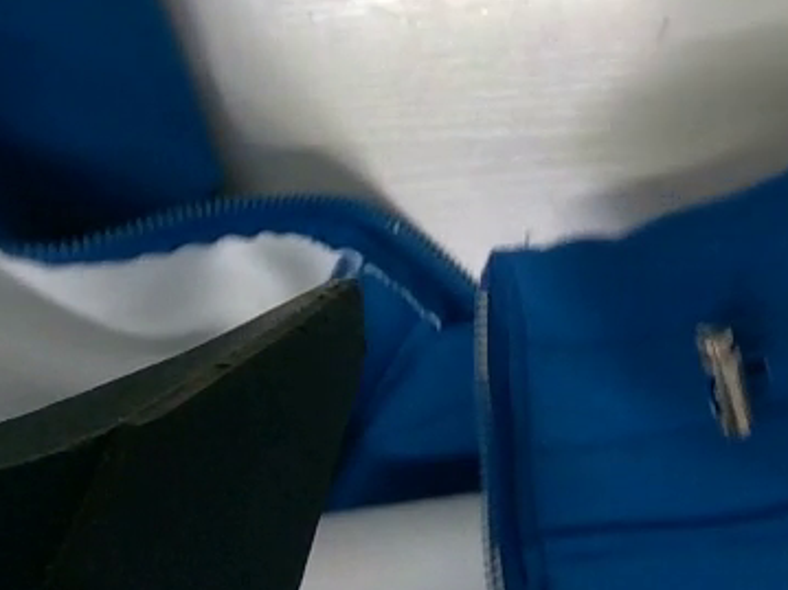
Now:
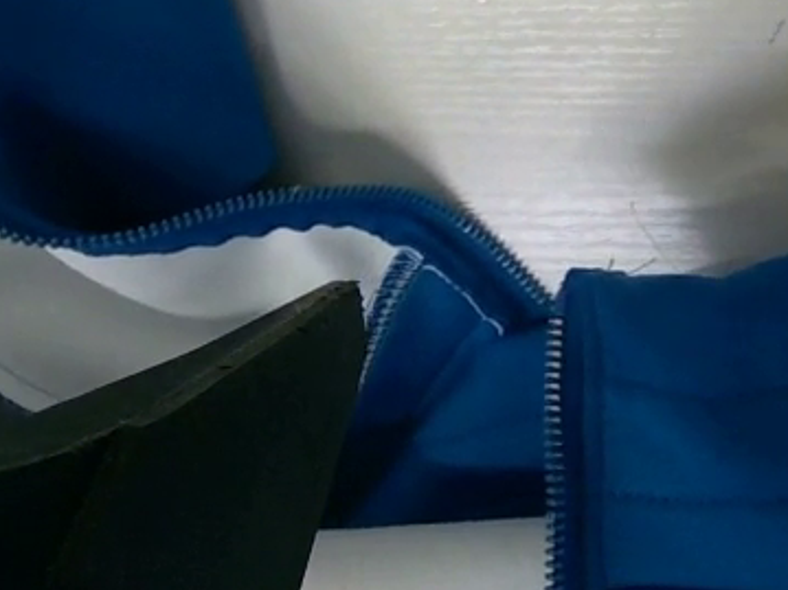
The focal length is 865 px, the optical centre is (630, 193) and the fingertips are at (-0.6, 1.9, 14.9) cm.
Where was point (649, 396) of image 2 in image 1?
[566, 352]
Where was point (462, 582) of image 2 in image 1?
[411, 556]
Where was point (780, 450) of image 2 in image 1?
[681, 383]
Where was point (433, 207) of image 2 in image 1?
[370, 212]
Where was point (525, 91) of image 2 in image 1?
[447, 98]
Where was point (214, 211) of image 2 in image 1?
[164, 219]
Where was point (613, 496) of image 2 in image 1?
[540, 448]
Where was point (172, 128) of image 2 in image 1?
[123, 148]
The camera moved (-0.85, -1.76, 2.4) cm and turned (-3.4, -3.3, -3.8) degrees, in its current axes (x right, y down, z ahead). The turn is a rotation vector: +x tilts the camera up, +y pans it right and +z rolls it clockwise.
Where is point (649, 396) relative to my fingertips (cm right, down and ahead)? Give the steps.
Match in image 1: (566, 352)
Lens distortion: small
Without the rotation = (566, 352) rotated by (3.4, 3.3, 3.8) degrees = (608, 296)
Shift in y = 296 - 396 = -100 px
Pixels from centre = 296 - 193 = 103 px
Depth = (focal length * move down - pixels from centre * move ahead) / shift = (865 * (-1.76) - 103 * 2.4) / (-100) = (-1522.4 - 247.2) / (-100) = -1769.6 / (-100) = 17.7 cm
Right of the camera = (x - centre x) * depth / focal length = (649 - 630) * 17.7 / 865 = 0.4 cm
Down from the camera = (y - centre y) * depth / focal length = (396 - 193) * 17.7 / 865 = 4.2 cm
Offset = (right, down, depth) - fingertips = (0.4, 4.2, 17.7) - (-0.6, 1.9, 14.9) = (1.0, 2.3, 2.8) cm
If I closed now, would that point be between the fingertips? no
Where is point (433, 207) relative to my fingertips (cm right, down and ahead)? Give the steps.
Match in image 1: (370, 212)
Lens distortion: small
Without the rotation = (370, 212) rotated by (3.4, 3.3, 3.8) degrees = (424, 145)
Shift in y = 145 - 207 = -62 px
Pixels from centre = 145 - 193 = -48 px
Depth = (focal length * move down - pixels from centre * move ahead) / shift = (865 * (-1.76) - (-48) * 2.4) / (-62) = (-1522.4 - (-115.2)) / (-62) = -1407.2 / (-62) = 22.7 cm
Right of the camera = (x - centre x) * depth / focal length = (433 - 630) * 22.7 / 865 = -5.2 cm
Down from the camera = (y - centre y) * depth / focal length = (207 - 193) * 22.7 / 865 = 0.4 cm
Offset = (right, down, depth) - fingertips = (-5.2, 0.4, 22.7) - (-0.6, 1.9, 14.9) = (-4.6, -1.5, 7.8) cm
If I closed now, would that point be between the fingertips? no
